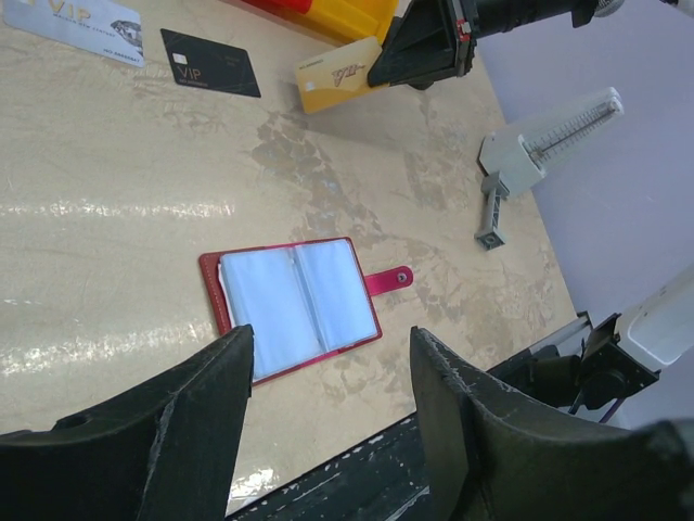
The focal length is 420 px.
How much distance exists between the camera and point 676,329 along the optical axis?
16.73 inches

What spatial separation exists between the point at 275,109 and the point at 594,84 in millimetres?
613

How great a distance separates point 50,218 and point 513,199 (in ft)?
2.221

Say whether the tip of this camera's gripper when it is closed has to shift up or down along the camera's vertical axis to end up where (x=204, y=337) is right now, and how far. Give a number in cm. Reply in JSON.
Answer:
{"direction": "down", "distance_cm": 2.7}

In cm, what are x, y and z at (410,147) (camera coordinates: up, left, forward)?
(15.5, -7.5, 56.0)

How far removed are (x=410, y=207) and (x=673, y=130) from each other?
482mm

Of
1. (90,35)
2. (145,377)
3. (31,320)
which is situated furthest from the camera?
(90,35)

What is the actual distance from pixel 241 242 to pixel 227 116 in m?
0.118

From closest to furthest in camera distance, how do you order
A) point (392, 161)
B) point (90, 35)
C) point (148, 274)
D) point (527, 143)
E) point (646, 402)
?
point (148, 274)
point (90, 35)
point (392, 161)
point (527, 143)
point (646, 402)

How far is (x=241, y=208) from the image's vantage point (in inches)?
13.76

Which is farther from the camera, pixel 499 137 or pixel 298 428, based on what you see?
pixel 499 137

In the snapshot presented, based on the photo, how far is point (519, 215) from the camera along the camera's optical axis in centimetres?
73.7

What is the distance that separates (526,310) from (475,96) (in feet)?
1.312

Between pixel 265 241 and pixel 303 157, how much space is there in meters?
0.108

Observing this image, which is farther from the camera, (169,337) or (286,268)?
(286,268)

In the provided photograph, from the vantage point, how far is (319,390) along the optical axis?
1.138ft

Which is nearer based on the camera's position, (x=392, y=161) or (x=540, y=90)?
(x=392, y=161)

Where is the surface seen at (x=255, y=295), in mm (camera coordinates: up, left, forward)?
(-24, 75, 322)

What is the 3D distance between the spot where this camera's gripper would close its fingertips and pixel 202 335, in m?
0.179

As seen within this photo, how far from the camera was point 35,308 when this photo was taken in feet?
0.772

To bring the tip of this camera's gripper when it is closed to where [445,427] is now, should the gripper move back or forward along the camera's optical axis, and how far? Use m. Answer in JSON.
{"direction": "back", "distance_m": 0.054}

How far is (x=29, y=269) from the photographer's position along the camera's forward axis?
23.9 cm

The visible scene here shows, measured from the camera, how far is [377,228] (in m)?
0.461

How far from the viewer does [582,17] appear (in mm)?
376

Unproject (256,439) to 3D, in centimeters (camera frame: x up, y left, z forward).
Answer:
(-12.4, 6.9, 29.9)

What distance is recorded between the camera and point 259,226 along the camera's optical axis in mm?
357

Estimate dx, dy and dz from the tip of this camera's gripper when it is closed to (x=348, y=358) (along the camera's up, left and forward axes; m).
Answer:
(-0.060, -0.003, 0.230)
